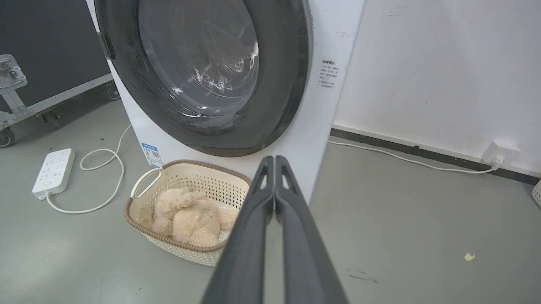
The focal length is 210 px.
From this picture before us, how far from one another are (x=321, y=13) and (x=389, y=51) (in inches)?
23.54

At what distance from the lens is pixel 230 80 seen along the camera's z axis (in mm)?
480

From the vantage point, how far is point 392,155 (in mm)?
954

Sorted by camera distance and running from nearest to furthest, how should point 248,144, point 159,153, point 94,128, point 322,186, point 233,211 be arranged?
1. point 248,144
2. point 233,211
3. point 159,153
4. point 322,186
5. point 94,128

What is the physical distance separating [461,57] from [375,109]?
32.9 centimetres

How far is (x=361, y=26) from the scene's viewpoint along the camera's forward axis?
0.73 metres

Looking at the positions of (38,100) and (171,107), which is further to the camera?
(38,100)

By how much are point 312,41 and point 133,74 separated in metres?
0.44

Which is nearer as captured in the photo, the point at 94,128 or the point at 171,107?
the point at 171,107

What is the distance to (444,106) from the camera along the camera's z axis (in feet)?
2.60

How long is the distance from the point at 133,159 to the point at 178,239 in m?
0.51

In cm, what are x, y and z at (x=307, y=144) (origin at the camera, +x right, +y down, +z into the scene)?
(8.8, -1.3, 46.3)

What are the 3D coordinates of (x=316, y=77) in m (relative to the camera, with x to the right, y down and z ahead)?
(0.088, -0.129, 0.370)

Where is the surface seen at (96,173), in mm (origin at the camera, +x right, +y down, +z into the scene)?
(-667, 91, 795)

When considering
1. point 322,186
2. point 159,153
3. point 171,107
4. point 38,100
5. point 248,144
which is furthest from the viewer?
point 38,100

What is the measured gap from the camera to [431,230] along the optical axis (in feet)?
2.17

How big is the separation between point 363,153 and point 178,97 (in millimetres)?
818

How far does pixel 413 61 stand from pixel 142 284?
1108mm

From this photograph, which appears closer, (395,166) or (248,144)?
(248,144)

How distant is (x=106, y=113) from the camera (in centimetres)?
115.9

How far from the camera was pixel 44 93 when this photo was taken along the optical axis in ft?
2.93

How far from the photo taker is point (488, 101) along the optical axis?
0.73 m

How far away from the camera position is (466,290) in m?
0.52
